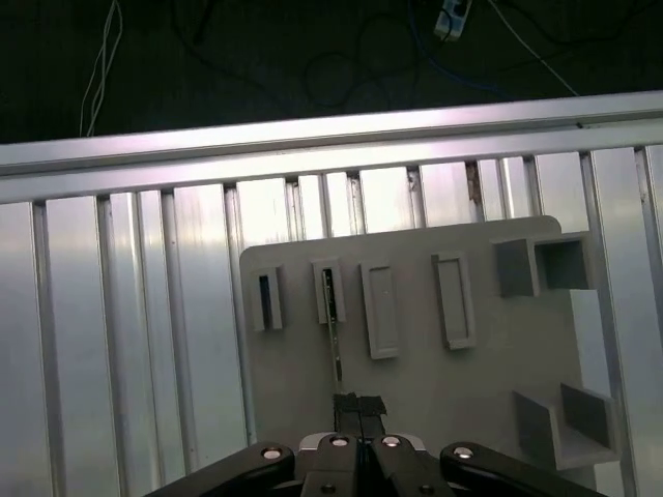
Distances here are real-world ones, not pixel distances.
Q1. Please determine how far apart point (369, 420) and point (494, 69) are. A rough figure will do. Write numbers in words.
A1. forty-nine inches

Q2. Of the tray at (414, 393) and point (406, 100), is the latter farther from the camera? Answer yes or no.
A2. yes

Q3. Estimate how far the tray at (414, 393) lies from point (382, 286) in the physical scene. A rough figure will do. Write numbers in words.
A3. three inches

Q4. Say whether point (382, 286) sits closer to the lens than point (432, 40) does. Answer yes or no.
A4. yes

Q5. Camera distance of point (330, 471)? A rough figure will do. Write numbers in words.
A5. four inches

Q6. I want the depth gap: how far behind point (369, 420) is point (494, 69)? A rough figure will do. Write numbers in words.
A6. forty inches

